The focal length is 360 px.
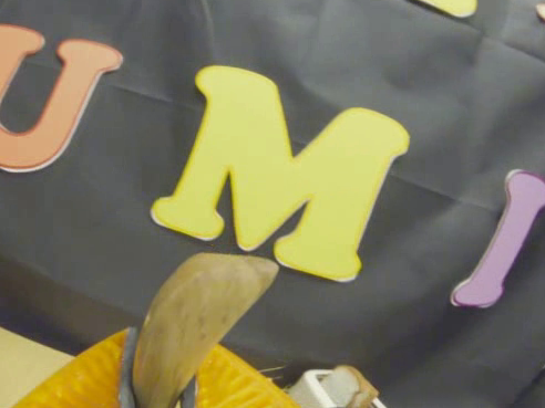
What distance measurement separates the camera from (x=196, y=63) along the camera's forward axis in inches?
22.08

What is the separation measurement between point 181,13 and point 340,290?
0.602 m

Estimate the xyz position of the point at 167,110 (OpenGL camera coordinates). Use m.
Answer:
(-0.163, 0.175, -0.557)

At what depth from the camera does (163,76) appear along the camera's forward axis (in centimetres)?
55.8

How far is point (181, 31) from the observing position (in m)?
0.561

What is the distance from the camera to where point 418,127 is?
0.593 m

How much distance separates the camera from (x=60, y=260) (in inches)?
20.88

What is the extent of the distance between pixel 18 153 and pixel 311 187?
0.502 meters

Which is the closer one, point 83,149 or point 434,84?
point 83,149

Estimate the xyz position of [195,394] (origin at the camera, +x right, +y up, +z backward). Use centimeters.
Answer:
(-1.6, -5.8, -8.4)

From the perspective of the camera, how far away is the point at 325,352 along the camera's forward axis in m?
0.597

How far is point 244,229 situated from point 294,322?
19.8 centimetres

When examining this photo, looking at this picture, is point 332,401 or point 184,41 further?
point 184,41

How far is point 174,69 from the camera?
0.559 meters

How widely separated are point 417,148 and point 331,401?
0.476 m

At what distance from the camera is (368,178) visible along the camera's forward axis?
58.2 centimetres

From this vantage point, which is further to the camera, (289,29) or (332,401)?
(289,29)
